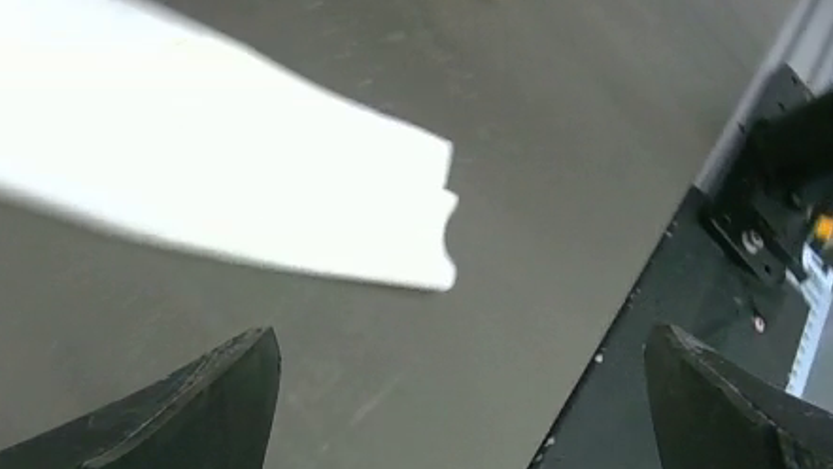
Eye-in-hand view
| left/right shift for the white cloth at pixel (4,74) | Left: 16 centimetres |
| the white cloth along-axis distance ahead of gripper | 13 centimetres |
